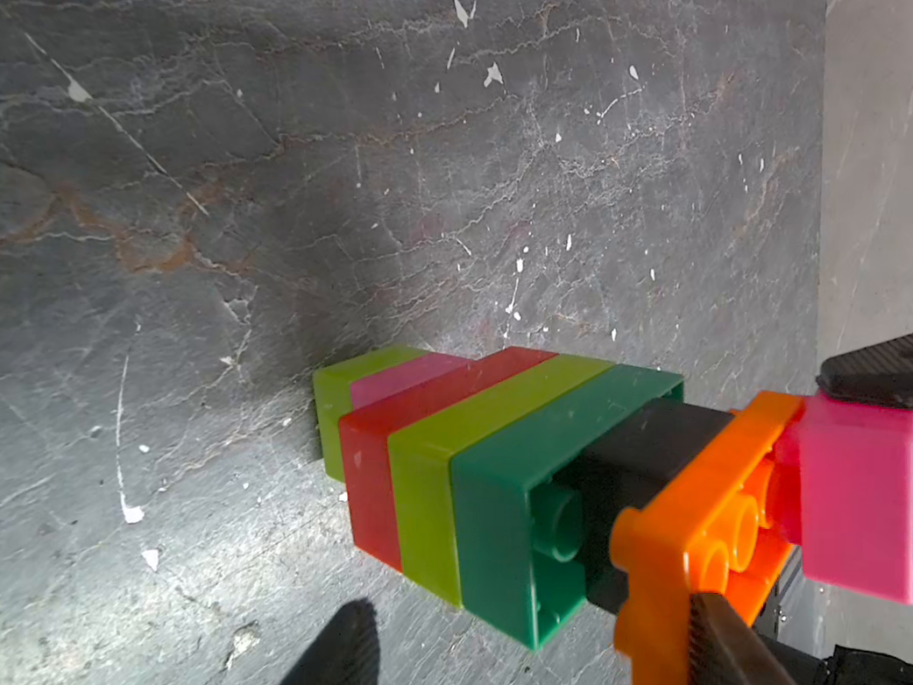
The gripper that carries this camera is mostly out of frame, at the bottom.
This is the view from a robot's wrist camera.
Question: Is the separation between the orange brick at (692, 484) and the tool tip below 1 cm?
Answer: No

